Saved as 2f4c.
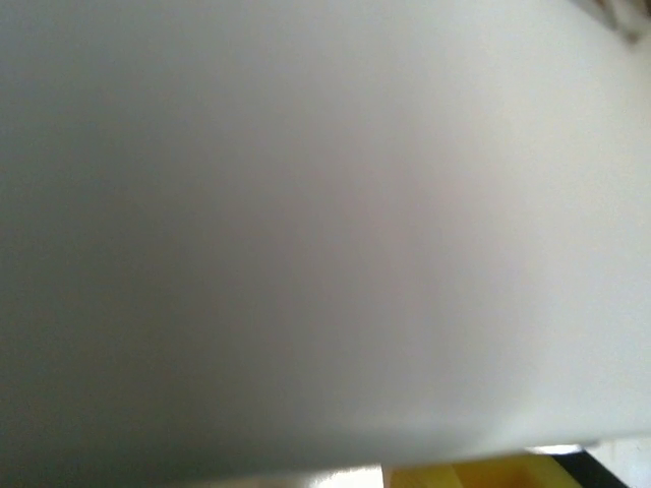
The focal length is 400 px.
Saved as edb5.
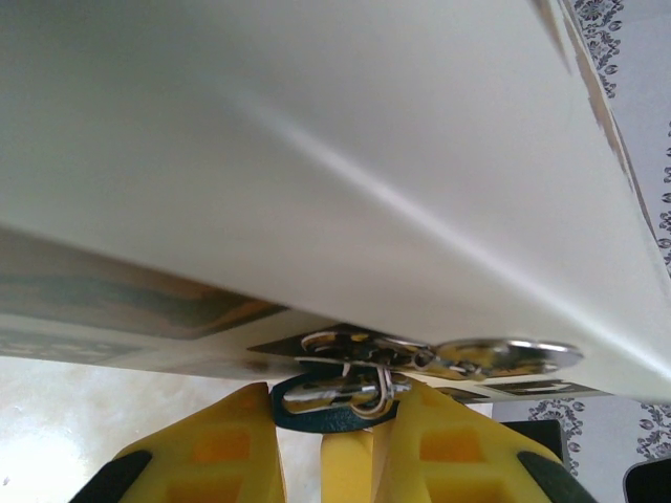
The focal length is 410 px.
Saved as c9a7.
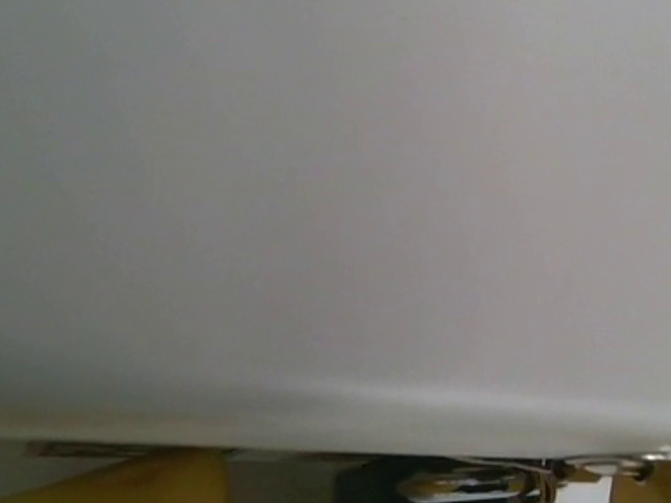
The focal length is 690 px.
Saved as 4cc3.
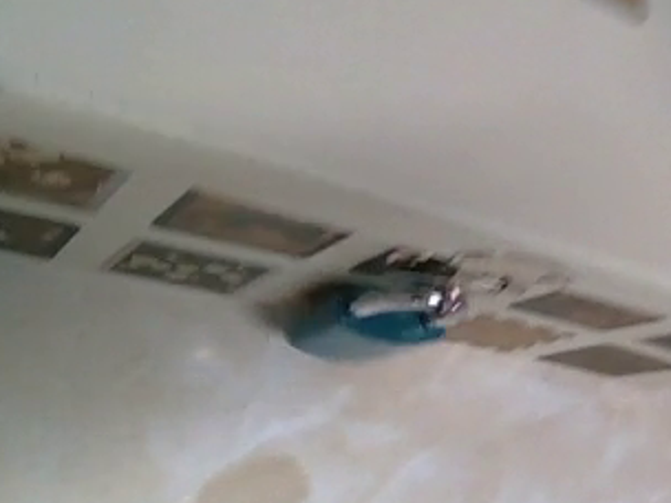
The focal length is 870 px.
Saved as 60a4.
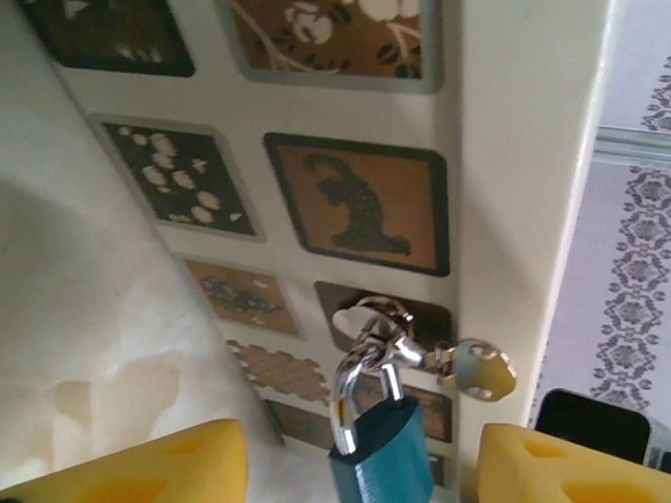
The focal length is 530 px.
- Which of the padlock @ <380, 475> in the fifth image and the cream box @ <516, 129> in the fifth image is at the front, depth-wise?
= cream box
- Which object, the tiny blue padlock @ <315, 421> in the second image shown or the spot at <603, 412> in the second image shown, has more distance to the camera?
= spot at <603, 412> in the second image shown
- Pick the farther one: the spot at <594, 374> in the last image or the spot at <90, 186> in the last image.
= spot at <594, 374> in the last image
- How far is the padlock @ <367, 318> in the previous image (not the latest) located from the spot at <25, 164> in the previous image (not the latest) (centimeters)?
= 7.1
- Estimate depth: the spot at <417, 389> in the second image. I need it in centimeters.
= 8.4
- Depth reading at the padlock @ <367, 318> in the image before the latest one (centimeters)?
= 17.1
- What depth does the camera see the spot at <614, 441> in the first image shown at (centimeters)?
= 16.2
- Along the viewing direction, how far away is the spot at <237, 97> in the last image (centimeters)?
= 8.0
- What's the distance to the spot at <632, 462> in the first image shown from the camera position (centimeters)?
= 16.7
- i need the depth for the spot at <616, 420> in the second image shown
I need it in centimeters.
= 55.0
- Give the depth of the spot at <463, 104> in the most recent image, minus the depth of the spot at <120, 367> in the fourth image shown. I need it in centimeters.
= -11.9
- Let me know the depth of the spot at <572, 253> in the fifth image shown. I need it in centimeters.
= 73.8
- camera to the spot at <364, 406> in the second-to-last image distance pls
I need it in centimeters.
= 20.4
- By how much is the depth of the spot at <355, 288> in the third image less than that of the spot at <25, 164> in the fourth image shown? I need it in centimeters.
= 7.8
